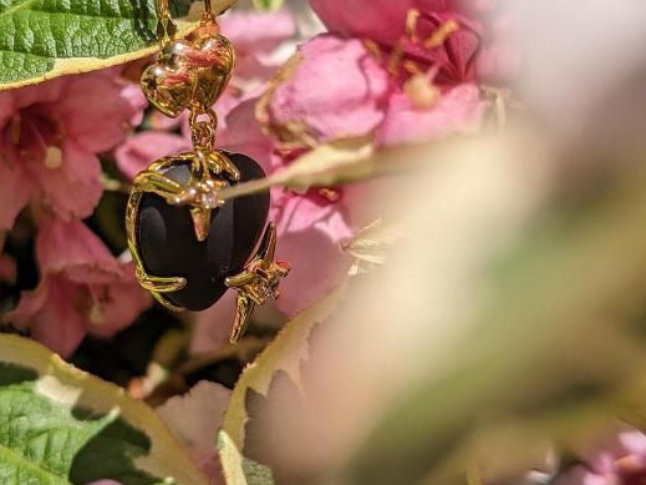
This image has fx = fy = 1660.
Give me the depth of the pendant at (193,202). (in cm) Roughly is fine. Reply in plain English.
From where the picture was taken, the pendant at (193,202) is about 19 cm away.
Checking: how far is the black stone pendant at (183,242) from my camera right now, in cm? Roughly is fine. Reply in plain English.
The black stone pendant at (183,242) appears at a camera distance of 19 cm.
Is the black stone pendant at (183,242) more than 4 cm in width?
no
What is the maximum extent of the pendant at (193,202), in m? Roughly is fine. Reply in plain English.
A ruler laid along the pendant at (193,202) would read about 0.04 m.
